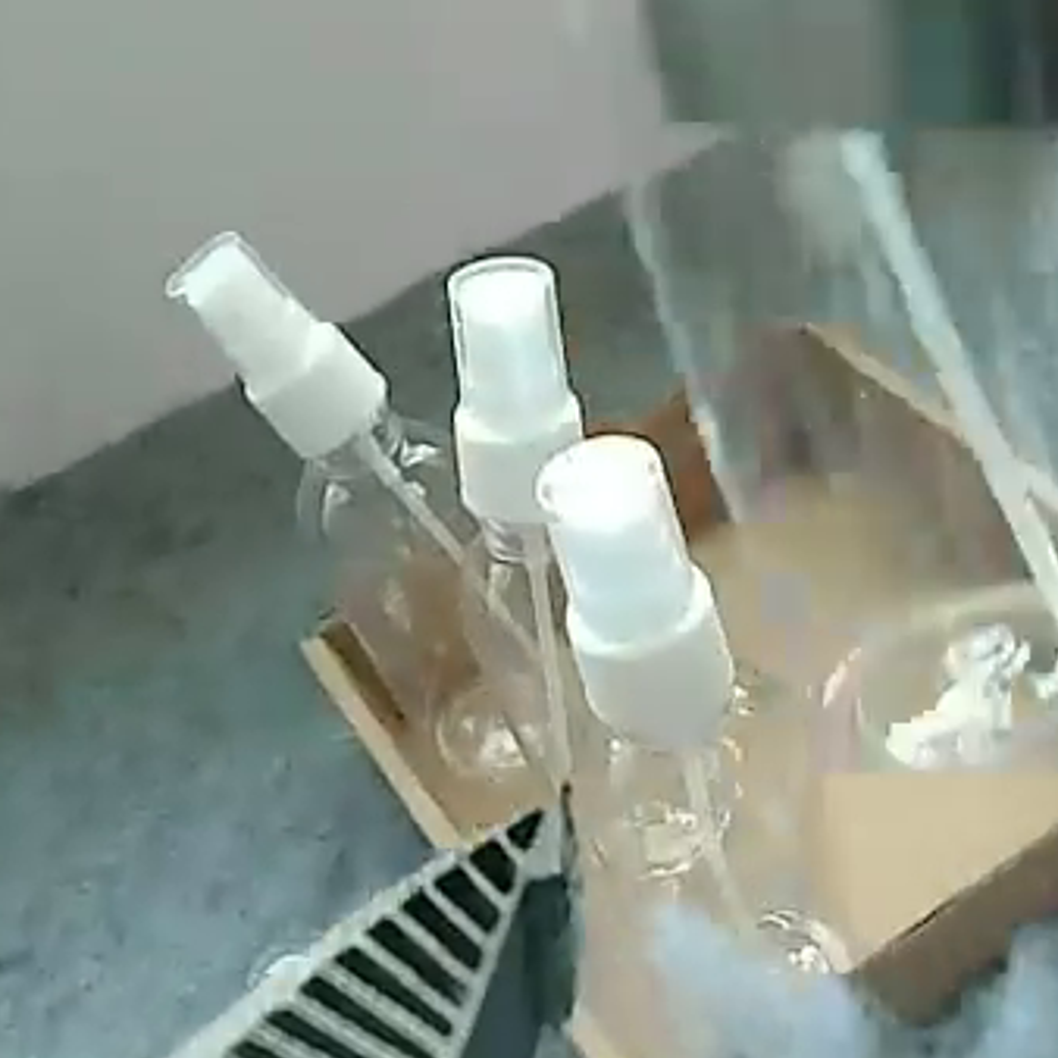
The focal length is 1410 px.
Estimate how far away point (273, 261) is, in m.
0.48
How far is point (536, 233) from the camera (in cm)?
51.0
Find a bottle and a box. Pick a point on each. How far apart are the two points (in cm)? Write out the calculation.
Bottle: at (377, 496), depth ≈ 29.1 cm
Box: at (940, 865), depth ≈ 30.2 cm
Offset across the image ≈ 14.2 cm
Depth offset = 30.2 − 29.1 = 1.1 cm
Straight-line distance = √(offset across the image² + depth offset²) = √(14.2² + 1.1²) = 14.2 cm
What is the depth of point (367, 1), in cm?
44.2
